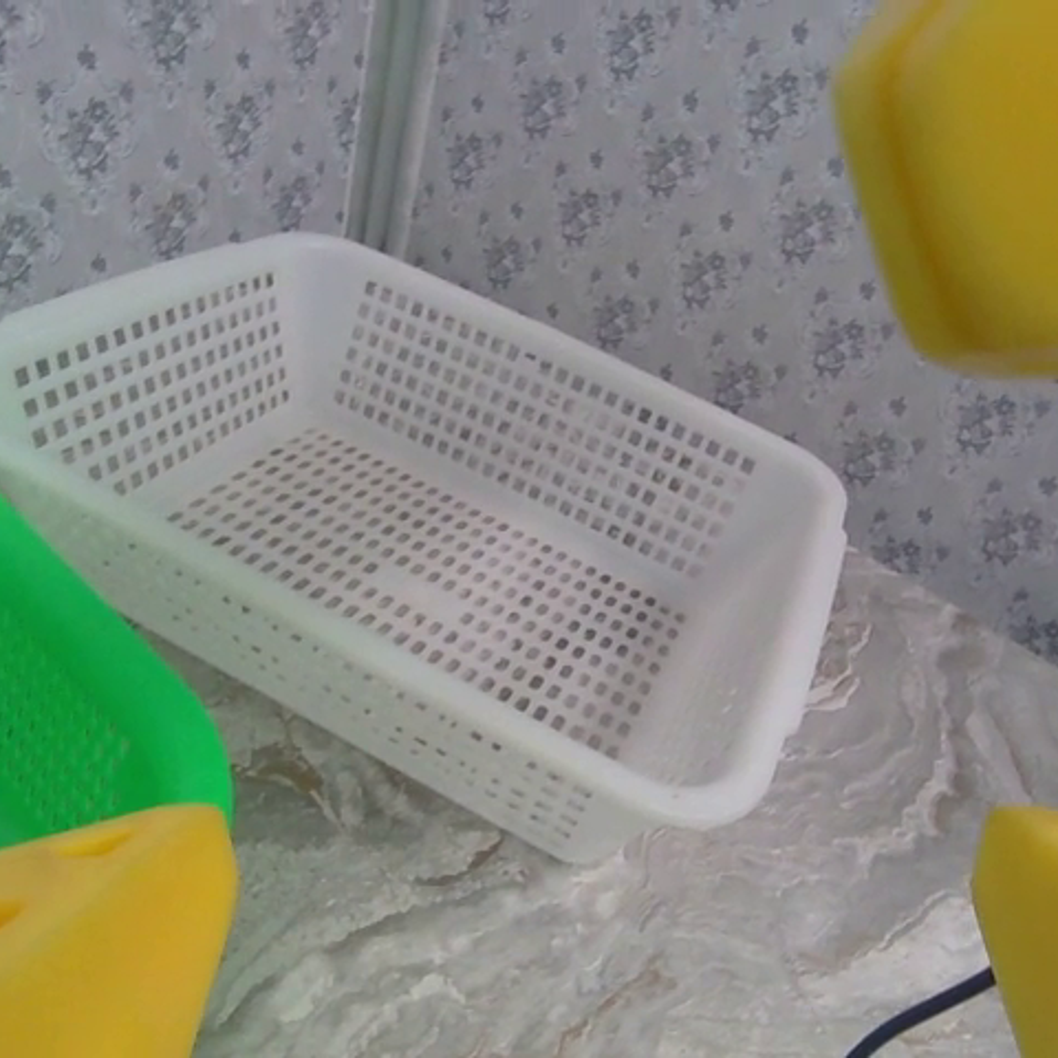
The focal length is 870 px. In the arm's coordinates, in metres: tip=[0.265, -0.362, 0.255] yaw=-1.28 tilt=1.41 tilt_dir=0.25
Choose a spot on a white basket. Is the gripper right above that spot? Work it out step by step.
White basket: pixel (538, 554)
Spot straight below the gripper: below the picture
Error right in the picture ~ 0.024 m
Error up in the picture ~ 0.338 m
Picture right, in the arm's axes = (cos(yaw), sin(yaw)) = (cos(-1.28), sin(-1.28)) = (0.287, -0.958)
Picture up, in the arm's axes = (-sin(yaw), cos(yaw)) = (0.958, 0.287)
Move = error right * picture right + error up * picture up = 0.024 * (0.287, -0.958) + 0.338 * (0.958, 0.287) = (0.331, 0.074) m
Goal = tip + move = (0.265, -0.362) + (0.331, 0.074) = (0.596, -0.288) m
Length of the move = sqrt(0.331**2 + 0.074**2) = 0.339 m
Lined up (within 0.02 m)? 0.339 >= 0.02, so no
